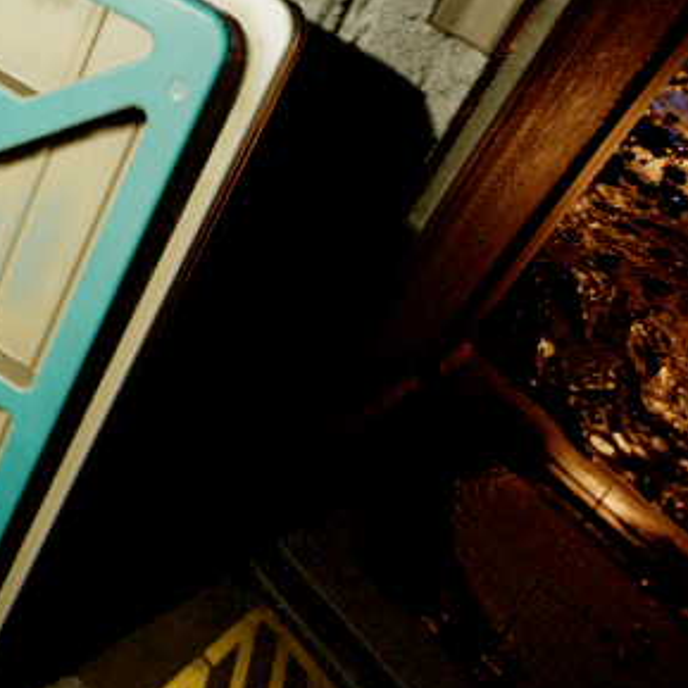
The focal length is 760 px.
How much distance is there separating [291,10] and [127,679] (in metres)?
2.06

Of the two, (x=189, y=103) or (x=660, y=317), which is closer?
(x=189, y=103)

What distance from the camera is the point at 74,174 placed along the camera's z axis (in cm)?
142

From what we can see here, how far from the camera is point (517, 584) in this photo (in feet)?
11.0

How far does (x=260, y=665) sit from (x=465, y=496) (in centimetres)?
129

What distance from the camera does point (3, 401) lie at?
1.55 metres

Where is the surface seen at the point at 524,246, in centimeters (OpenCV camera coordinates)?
(77, -45, 353)

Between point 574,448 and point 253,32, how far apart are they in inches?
126

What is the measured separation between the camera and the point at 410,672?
2.80 m

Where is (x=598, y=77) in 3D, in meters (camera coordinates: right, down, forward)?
(0.82, -0.89, 2.60)

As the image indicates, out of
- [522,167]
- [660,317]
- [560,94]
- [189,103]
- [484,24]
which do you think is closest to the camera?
[189,103]

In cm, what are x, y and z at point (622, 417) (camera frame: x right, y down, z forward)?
(140, 34, 437)

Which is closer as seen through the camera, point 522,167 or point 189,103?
point 189,103

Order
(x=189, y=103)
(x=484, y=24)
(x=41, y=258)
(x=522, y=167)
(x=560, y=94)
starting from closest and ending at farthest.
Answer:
1. (x=189, y=103)
2. (x=41, y=258)
3. (x=484, y=24)
4. (x=560, y=94)
5. (x=522, y=167)

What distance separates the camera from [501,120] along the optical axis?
6.34ft

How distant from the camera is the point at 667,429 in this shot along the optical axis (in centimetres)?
446

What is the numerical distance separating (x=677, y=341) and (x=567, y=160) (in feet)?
7.75

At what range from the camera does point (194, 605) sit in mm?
2661

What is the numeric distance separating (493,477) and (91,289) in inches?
105

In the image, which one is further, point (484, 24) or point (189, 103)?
point (484, 24)

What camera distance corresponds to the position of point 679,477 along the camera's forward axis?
4341 millimetres

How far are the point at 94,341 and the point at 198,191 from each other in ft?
1.19

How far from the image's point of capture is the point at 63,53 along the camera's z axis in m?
1.34
